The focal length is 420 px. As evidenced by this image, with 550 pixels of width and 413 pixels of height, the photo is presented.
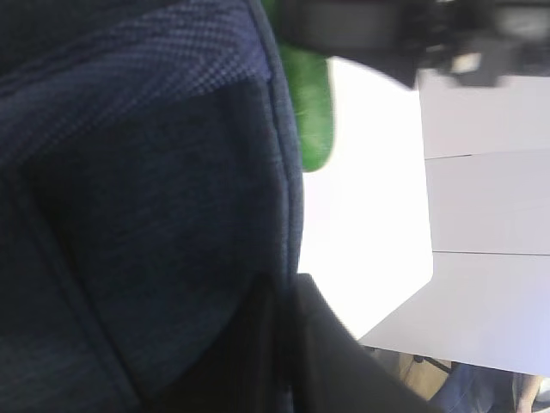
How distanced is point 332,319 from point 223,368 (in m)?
0.028

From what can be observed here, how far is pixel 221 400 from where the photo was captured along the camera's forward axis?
0.207 feet

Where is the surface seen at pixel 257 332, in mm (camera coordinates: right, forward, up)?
(-4, 85, -28)

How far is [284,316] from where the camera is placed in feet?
0.334

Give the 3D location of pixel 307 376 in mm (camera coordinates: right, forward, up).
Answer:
(5, 72, -31)

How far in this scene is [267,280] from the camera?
11.0 cm

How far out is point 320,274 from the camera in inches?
17.59

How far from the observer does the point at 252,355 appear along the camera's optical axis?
7.7cm

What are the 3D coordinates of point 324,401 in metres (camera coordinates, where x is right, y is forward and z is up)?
(0.007, 0.063, -0.031)

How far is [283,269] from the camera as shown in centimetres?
10.9

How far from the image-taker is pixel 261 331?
3.38 inches

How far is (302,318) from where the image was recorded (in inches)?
3.57

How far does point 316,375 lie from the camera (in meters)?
0.071

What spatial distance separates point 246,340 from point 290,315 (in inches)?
0.71
